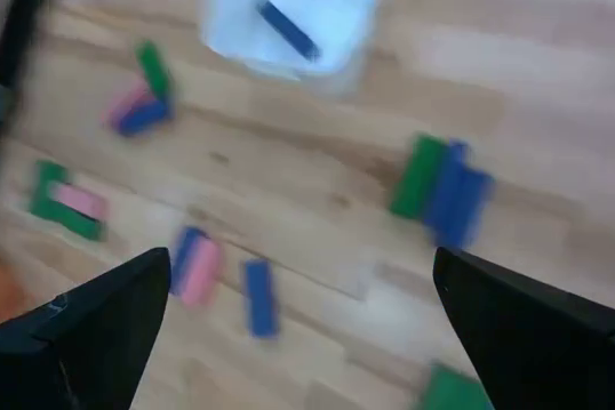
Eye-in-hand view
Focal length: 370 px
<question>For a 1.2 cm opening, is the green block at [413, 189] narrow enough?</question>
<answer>No</answer>
